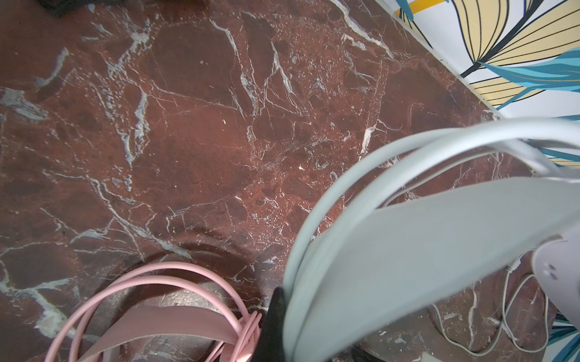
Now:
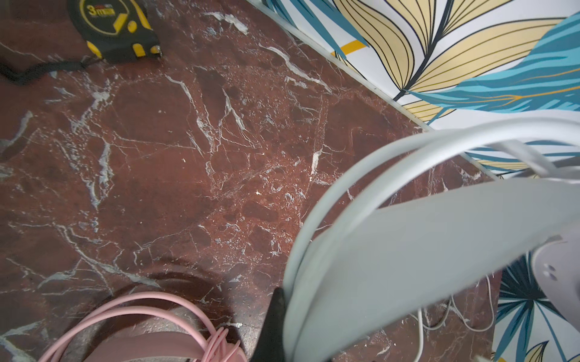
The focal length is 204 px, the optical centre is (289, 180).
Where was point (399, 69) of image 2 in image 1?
[480, 34]
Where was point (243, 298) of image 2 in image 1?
[277, 282]
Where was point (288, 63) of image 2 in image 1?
[347, 18]
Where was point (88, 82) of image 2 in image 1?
[126, 20]
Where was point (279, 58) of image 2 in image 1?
[338, 10]
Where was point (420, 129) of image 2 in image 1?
[491, 114]
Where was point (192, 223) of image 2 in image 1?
[228, 194]
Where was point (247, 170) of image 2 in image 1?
[291, 141]
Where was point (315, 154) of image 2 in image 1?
[368, 130]
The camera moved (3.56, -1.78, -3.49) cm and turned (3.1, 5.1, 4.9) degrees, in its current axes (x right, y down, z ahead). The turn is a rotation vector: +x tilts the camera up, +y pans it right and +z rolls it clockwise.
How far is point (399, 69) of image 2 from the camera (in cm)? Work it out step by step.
Same point in image 1: (480, 34)
Lens distortion: small, but non-square pixels can throw off triangulation
Estimated depth: about 35.6 cm
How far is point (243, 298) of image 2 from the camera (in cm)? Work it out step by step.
Same point in image 1: (277, 282)
Lens distortion: small, but non-square pixels can throw off triangulation
Estimated depth: about 27.8 cm
